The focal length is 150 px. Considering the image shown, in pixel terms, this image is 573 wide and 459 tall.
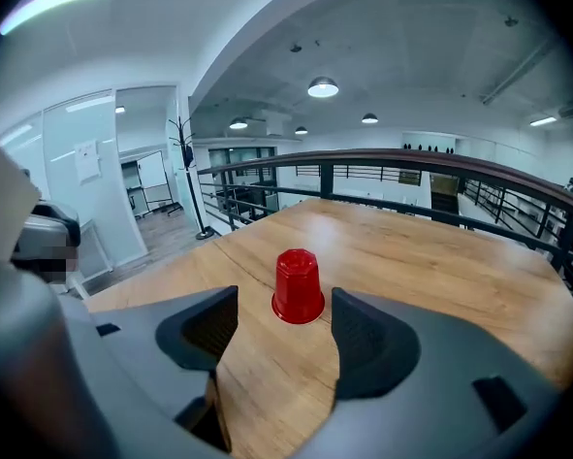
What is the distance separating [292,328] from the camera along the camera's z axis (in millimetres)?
165

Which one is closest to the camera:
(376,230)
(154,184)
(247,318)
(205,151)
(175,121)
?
(247,318)

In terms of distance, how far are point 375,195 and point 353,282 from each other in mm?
6192

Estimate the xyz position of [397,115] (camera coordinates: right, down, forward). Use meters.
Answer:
(3.833, -3.766, 3.460)

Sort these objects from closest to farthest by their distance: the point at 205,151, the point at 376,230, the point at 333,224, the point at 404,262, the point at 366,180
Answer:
the point at 404,262 → the point at 376,230 → the point at 333,224 → the point at 205,151 → the point at 366,180

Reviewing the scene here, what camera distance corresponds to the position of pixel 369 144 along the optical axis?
184.55 inches

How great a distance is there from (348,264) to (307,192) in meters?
0.673

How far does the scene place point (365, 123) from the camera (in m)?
4.289

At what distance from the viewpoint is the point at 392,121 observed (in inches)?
147.13

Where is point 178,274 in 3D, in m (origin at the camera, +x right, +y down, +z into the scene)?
(-0.217, 0.094, 0.254)

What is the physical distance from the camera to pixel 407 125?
3520 mm

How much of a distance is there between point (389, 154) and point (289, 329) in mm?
658

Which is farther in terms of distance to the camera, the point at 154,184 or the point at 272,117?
the point at 272,117

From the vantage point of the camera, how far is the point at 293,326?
0.167 metres

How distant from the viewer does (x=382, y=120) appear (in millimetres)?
3917

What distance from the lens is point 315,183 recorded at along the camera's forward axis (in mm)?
6035

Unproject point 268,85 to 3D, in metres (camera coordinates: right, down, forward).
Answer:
(-0.503, -4.059, 3.075)

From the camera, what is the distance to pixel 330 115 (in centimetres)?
484.7

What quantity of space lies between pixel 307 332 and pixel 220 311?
13.2cm

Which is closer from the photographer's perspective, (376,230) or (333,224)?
(376,230)

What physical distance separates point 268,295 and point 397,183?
20.636ft

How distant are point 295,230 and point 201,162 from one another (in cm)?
559.5

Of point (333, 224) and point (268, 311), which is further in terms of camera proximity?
point (333, 224)
